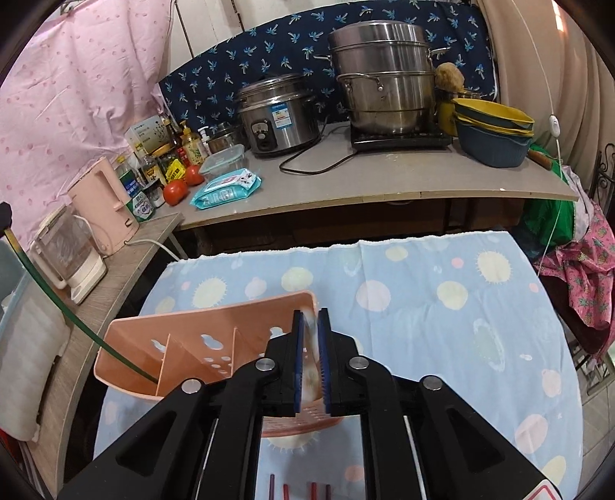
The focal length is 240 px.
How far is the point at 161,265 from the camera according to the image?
0.49 metres

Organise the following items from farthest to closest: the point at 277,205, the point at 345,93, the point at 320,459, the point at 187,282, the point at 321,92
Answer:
the point at 321,92 > the point at 345,93 > the point at 277,205 > the point at 187,282 > the point at 320,459

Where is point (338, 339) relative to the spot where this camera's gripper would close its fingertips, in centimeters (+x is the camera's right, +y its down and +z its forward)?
(1.1, -0.3, -3.4)

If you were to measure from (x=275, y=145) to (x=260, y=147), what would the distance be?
54mm

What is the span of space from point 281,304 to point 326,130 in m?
0.89

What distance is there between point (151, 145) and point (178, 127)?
15.7 cm

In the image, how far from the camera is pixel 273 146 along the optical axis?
0.67 metres

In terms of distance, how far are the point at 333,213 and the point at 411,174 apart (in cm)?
21.3

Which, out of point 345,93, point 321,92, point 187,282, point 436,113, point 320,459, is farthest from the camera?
point 321,92

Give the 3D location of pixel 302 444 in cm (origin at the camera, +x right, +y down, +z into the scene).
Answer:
(-0.7, 18.2, 18.2)

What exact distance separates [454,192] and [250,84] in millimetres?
642

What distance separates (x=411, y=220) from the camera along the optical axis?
57.2 cm

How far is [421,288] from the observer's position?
284 millimetres

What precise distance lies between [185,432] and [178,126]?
1189 mm

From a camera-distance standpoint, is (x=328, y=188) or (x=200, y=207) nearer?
(x=328, y=188)

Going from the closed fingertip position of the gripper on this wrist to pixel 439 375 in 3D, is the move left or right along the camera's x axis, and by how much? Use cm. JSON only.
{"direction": "right", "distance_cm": 13.5}

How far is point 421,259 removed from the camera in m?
0.32

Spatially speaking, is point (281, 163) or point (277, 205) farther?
point (281, 163)

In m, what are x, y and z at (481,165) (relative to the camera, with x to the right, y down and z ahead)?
(0.423, -0.230, 0.441)

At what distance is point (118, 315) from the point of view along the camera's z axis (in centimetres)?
35.2

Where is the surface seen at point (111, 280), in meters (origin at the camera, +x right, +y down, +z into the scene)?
(-0.452, 0.051, 0.404)

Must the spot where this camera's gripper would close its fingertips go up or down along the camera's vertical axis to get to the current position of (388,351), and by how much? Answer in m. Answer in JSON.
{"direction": "down", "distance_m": 0.065}

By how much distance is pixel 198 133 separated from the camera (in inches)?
32.67

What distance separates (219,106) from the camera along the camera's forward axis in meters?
0.86

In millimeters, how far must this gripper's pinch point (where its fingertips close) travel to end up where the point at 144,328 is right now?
144

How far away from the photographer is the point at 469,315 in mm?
236

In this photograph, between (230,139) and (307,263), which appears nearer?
(307,263)
